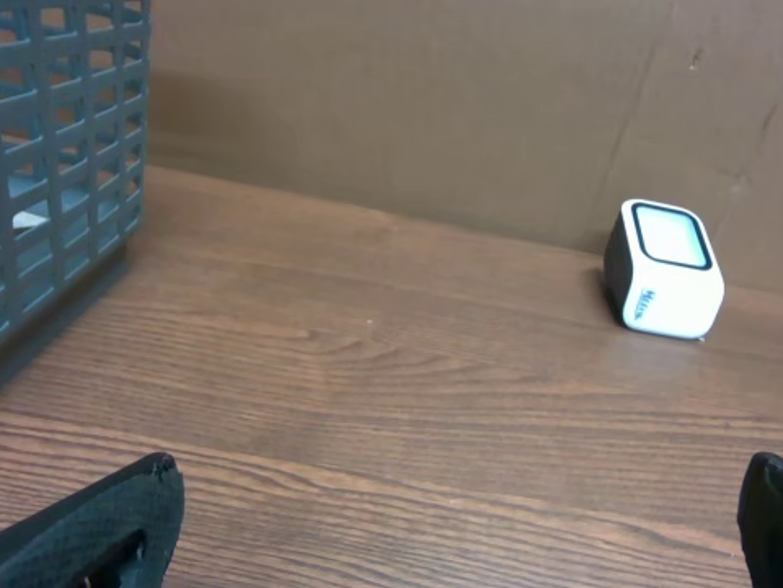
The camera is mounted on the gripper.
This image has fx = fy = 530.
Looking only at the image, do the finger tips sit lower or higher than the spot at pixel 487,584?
higher
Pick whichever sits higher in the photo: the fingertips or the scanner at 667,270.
the scanner at 667,270
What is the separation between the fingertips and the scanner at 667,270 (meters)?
0.430
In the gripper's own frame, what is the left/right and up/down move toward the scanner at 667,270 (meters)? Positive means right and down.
0.194, 0.117
